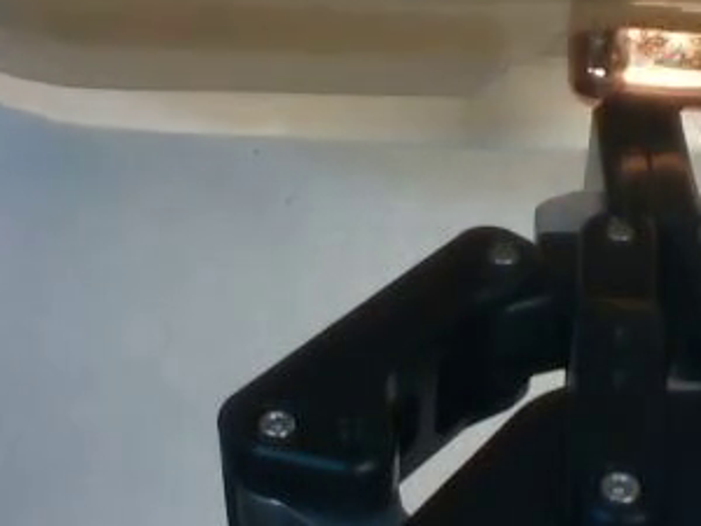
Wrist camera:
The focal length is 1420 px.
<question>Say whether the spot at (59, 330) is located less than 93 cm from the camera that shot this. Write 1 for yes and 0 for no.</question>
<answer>1</answer>
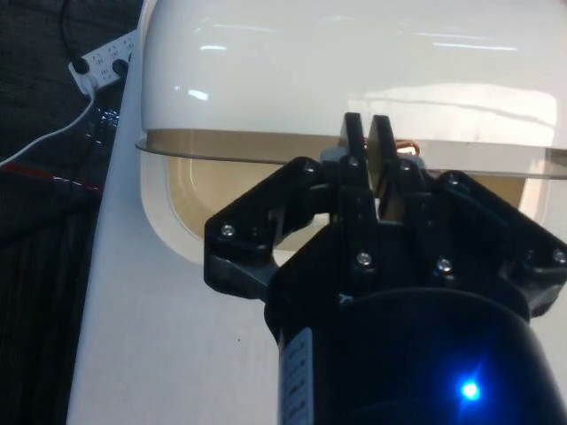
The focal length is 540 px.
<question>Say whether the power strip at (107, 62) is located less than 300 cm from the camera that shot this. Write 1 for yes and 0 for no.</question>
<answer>1</answer>
